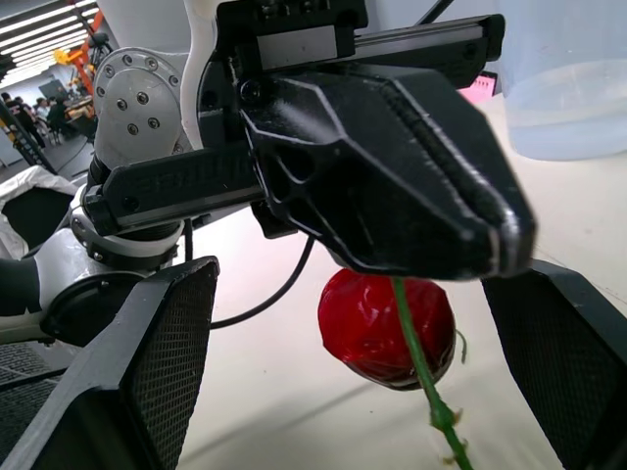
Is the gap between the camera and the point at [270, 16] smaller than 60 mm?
No

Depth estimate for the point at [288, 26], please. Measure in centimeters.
8.4 cm

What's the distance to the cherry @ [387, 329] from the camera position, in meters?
0.082 m

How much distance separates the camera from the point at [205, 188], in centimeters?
10.7 cm

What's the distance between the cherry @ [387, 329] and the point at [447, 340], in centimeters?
1.4 cm

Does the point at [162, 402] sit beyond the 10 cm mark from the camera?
No

